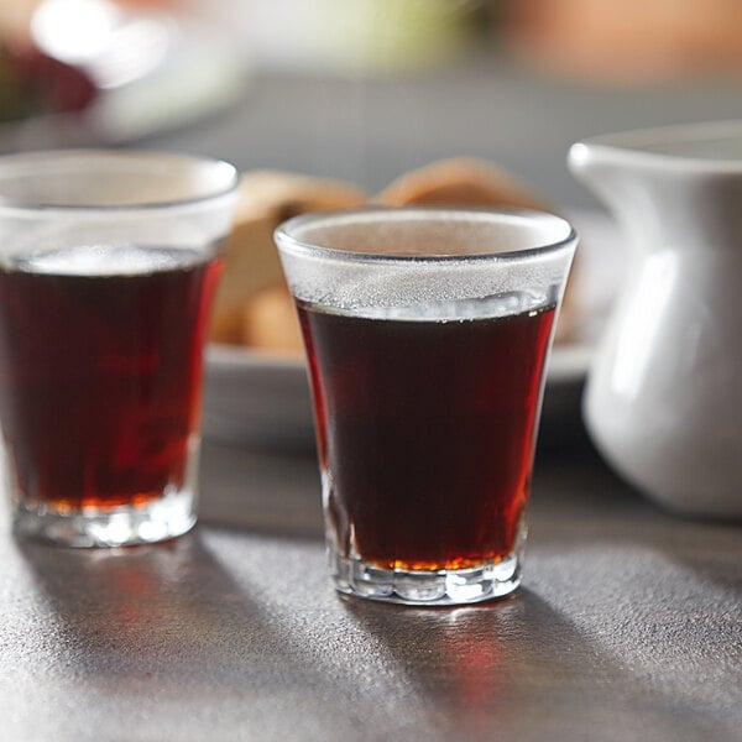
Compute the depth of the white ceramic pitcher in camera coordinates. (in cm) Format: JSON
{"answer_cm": 57.3}
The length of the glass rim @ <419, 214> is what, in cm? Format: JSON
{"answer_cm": 6.9}
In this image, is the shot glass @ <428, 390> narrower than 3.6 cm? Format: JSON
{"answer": false}
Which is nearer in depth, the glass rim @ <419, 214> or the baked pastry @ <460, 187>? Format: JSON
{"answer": "glass rim"}
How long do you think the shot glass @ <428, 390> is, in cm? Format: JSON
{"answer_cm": 8.7}
